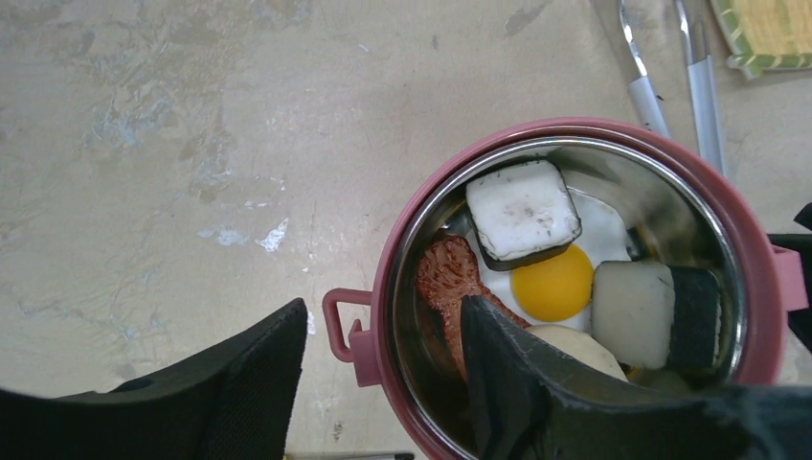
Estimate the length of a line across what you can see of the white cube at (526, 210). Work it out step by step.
Real size ≈ 4.2 cm
Edges: (476, 229), (570, 195)
Size in pixels = √((570 - 476)² + (229 - 195)²) = 100 px
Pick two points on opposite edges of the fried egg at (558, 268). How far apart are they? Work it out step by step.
Real size ≈ 6.6 cm
Edges: (497, 295), (626, 240)
Size in pixels = √((626 - 497)² + (295 - 240)²) = 140 px
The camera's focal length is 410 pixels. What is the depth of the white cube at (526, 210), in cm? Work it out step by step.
Depth = focal length · real size / size in pixels = 410 · 4.2 / 100 = 17.2 cm
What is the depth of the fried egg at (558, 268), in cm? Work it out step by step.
Depth = focal length · real size / size in pixels = 410 · 6.6 / 140 = 19.3 cm
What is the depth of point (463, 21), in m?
0.303
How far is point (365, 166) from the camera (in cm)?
31.1
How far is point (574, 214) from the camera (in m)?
0.170
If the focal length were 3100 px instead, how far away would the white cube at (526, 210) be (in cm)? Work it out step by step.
Depth = focal length · real size / size in pixels = 3100 · 4.2 / 100 = 130.2 cm
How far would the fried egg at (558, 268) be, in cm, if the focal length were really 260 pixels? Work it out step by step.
Depth = focal length · real size / size in pixels = 260 · 6.6 / 140 = 12.3 cm
